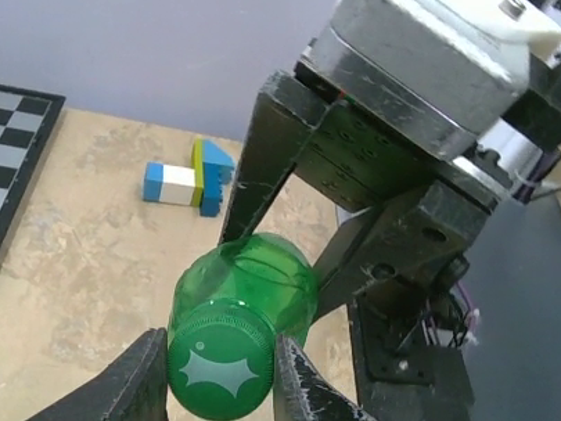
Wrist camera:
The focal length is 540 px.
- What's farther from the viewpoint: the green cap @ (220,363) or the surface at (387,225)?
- It would be the surface at (387,225).
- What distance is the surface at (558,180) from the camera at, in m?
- Estimated at 0.839 m.
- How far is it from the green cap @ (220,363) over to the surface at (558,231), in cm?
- Looks like 78.0 cm.
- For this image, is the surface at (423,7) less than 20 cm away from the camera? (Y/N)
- Y
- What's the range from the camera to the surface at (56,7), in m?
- It's 0.668 m away.
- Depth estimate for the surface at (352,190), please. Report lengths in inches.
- Roughly 8.8 in from the viewpoint.
